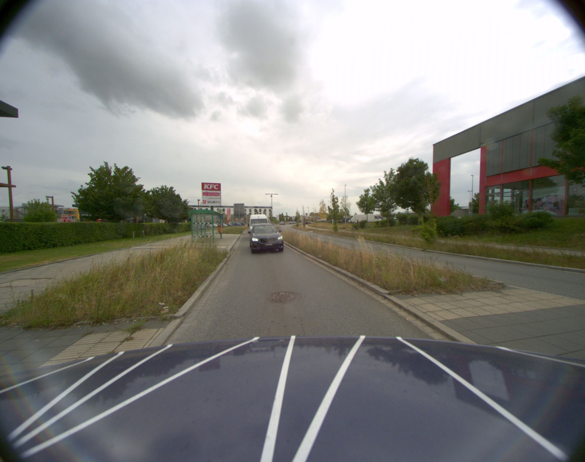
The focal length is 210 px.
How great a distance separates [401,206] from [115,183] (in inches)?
1104

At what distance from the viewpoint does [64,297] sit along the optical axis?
3.80m

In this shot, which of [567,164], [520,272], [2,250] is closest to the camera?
[520,272]

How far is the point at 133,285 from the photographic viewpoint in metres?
4.70

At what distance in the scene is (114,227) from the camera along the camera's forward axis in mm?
16285

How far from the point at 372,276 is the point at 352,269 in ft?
2.98

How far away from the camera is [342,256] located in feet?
27.4

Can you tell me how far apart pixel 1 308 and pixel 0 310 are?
112 millimetres

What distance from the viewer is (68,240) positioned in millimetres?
12210

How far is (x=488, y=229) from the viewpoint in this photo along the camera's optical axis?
56.4 feet

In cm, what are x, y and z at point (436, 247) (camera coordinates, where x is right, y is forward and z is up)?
(815, 1171, -79)

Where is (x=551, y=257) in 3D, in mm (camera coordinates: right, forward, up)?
(10732, 8566, -1020)

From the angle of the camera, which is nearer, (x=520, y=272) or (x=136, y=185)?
(x=520, y=272)

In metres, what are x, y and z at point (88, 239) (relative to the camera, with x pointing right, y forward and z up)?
(-13.70, 13.73, -0.43)

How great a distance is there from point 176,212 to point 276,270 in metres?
27.1

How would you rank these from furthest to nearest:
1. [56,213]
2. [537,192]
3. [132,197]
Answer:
[56,213]
[537,192]
[132,197]

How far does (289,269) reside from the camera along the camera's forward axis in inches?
310

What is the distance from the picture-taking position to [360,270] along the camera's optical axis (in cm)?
632

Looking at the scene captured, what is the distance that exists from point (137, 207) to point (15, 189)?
669cm

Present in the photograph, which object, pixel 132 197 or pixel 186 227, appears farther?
pixel 186 227

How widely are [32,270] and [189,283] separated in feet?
20.2

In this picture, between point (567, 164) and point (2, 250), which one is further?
point (567, 164)

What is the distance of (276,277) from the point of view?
22.1ft
